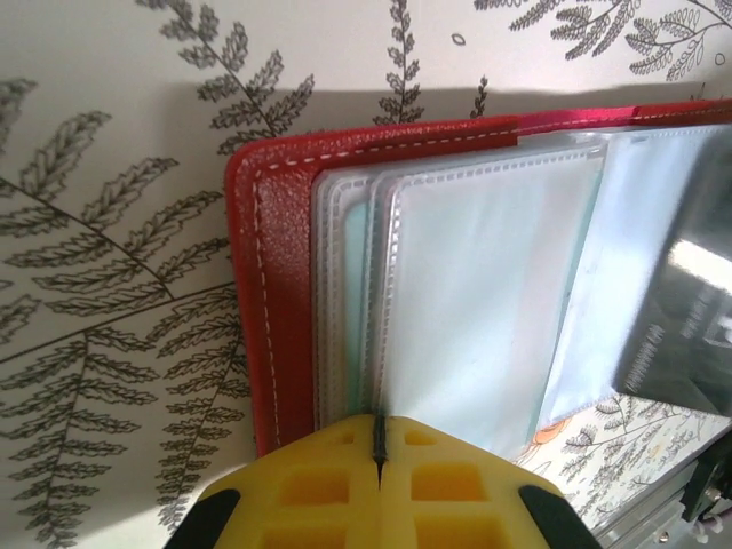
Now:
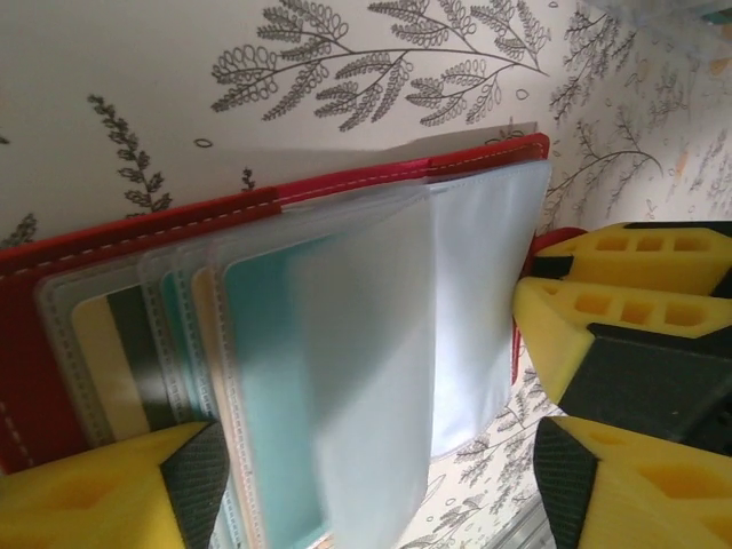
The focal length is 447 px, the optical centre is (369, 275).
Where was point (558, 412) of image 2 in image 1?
[658, 425]
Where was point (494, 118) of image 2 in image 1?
[690, 80]
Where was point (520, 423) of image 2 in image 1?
[624, 426]
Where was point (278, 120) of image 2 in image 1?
[521, 32]
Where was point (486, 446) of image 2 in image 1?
[591, 442]
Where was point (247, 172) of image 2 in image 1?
[484, 81]
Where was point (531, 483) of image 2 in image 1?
[615, 496]
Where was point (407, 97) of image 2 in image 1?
[627, 37]
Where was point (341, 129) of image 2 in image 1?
[566, 57]
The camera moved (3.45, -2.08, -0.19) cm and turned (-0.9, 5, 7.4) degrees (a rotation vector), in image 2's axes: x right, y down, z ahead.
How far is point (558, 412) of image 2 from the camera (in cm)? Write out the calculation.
Match in image 1: (658, 425)
Lens distortion: small
Without the rotation = (658, 425) rotated by (0.9, -5, -7.4) degrees = (620, 376)
Disparity in x = 620 - 558 = 62 px
Pixels from centre = 620 - 369 = 251 px
Depth = (focal length * move right - pixels from centre * move ahead) / disparity = (447 * 3.45 - 251 * (-0.19)) / 62 = (1542.15 - (-47.69)) / 62 = 1589.84 / 62 = 25.6 cm
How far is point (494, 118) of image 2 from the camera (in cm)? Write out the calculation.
Match in image 1: (690, 80)
Lens distortion: small
Without the rotation = (690, 80) rotated by (0.9, -5, -7.4) degrees = (610, 47)
Disparity in x = 610 - 494 = 116 px
Pixels from centre = 610 - 369 = 241 px
Depth = (focal length * move right - pixels from centre * move ahead) / disparity = (447 * 3.45 - 241 * (-0.19)) / 116 = (1542.15 - (-45.79)) / 116 = 1587.94 / 116 = 13.7 cm
